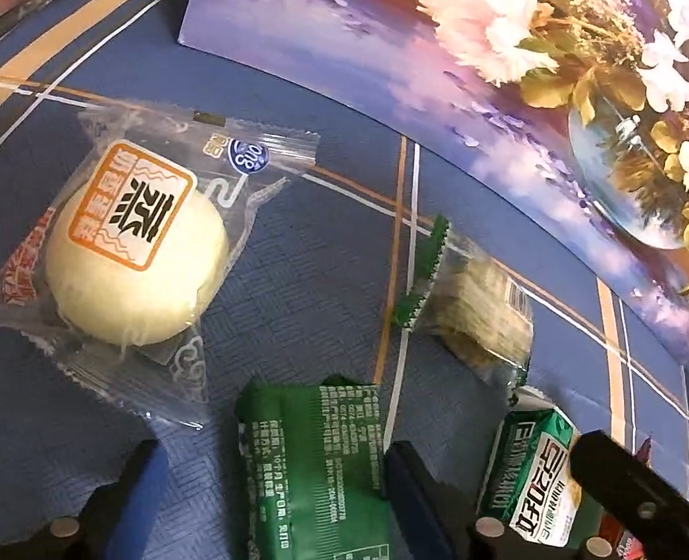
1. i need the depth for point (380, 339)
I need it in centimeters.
Approximately 16.4cm.
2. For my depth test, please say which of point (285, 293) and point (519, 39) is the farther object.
Point (519, 39) is further.
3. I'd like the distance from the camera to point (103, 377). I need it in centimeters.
Around 9.9cm.
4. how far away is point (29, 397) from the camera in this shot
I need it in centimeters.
Its depth is about 9.4cm.
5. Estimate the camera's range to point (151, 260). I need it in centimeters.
9.4cm.
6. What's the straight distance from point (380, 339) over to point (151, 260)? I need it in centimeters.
About 9.9cm, straight-line.
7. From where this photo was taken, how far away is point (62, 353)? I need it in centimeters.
It's about 9.2cm away.
